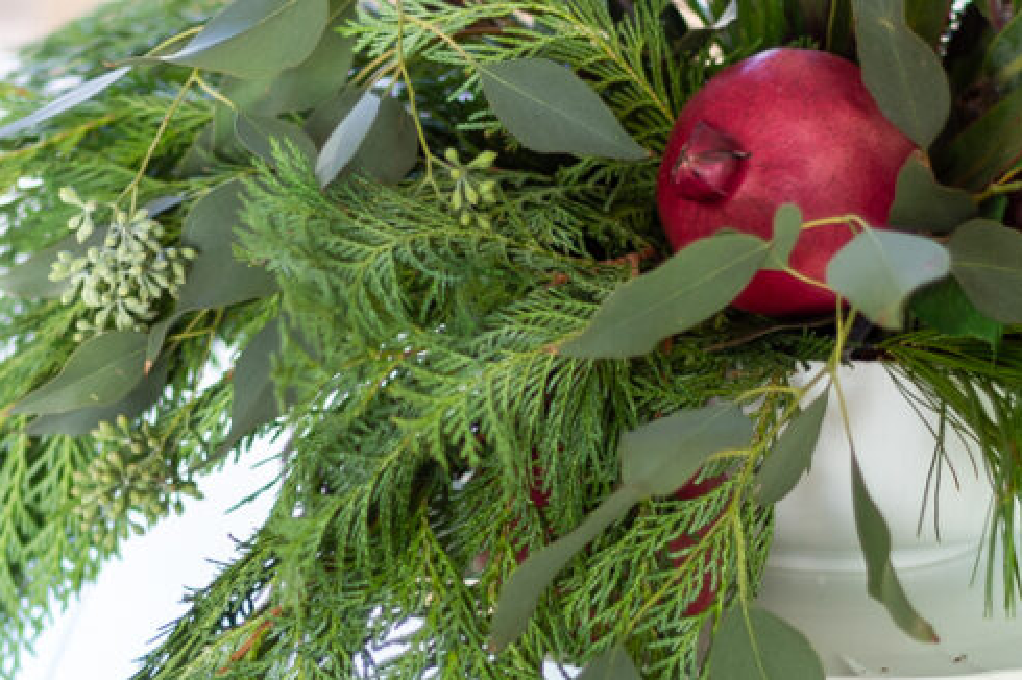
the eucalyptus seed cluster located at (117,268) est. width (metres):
0.05
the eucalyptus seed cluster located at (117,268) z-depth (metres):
1.09
